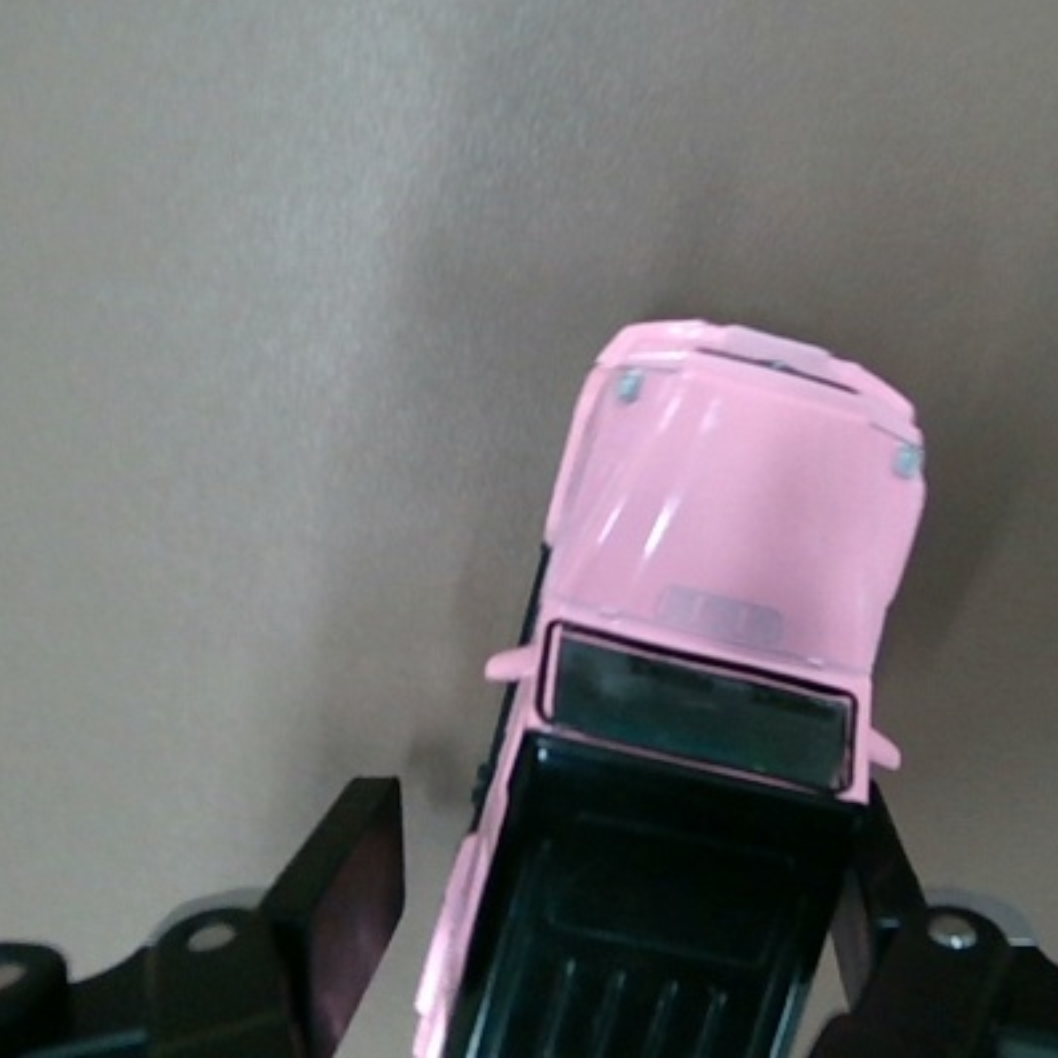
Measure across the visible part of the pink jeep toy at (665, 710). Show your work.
Real size ≈ 6.2 cm
Edges: (485, 672), (897, 759)
Apparent size = sqrt((897 - 485)^2 + (759 - 672)^2) = 421 px
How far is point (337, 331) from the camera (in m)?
0.154
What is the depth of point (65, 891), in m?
0.163
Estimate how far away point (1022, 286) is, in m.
0.160
